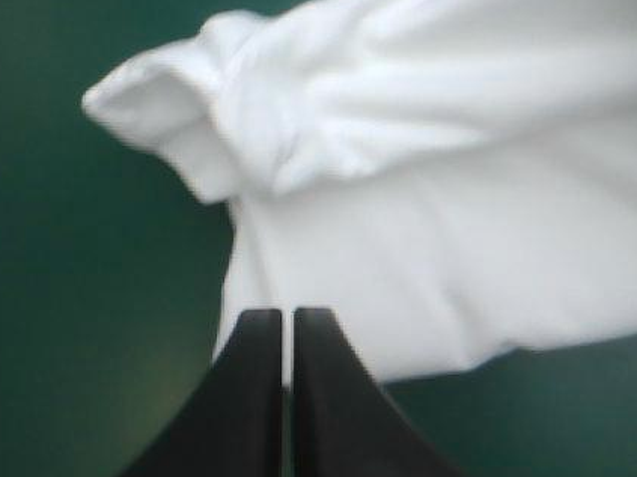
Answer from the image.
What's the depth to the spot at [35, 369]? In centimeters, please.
32.4 centimeters.
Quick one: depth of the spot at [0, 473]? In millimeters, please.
330 millimeters.
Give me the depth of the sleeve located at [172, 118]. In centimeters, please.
30.4 centimeters.
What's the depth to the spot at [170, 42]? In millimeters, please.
304 millimeters.
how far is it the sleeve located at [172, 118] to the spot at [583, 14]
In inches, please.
6.4 inches.
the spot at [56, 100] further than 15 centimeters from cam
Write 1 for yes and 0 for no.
1
